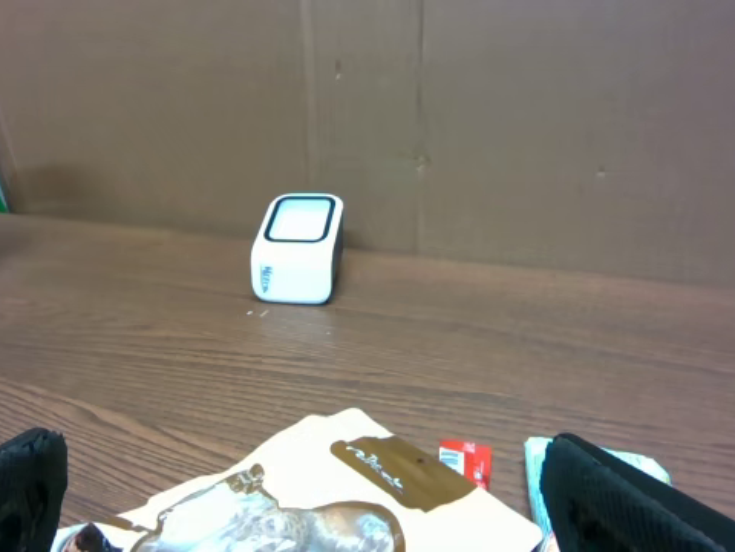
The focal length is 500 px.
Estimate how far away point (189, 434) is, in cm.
37.0
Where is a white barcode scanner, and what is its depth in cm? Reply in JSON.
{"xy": [296, 258], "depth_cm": 52.6}
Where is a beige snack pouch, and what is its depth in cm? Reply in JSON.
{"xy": [336, 488], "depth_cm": 28.4}
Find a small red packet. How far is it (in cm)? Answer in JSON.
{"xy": [466, 457], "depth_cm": 32.6}
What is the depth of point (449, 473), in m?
0.307
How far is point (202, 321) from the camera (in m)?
0.526
